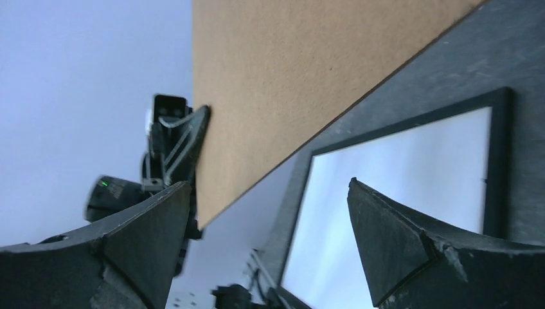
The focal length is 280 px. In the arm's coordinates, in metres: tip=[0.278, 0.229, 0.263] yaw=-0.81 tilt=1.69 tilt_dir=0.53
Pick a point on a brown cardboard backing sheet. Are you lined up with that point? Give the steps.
Brown cardboard backing sheet: at (292, 57)
Spot straight below the gripper: (268, 186)
Offset right in the image ≈ 0.061 m
Offset up in the image ≈ 0.016 m
Image right, in the arm's axes = (cos(yaw), sin(yaw)) = (cos(-0.81), sin(-0.81)) = (0.689, -0.724)
Image up, in the arm's axes = (-sin(yaw), cos(yaw)) = (0.724, 0.689)
Move = offset right × image right + offset up × image up = 0.061 × (0.689, -0.724) + 0.016 × (0.724, 0.689) = (0.054, -0.033) m
Target = tip + move = (0.278, 0.229) + (0.054, -0.033) = (0.332, 0.196) m
Length of the move = √(0.054² + (-0.033)²) = 0.063 m
Lined up (within 0.02 m)? 0.063 ≥ 0.02, so no
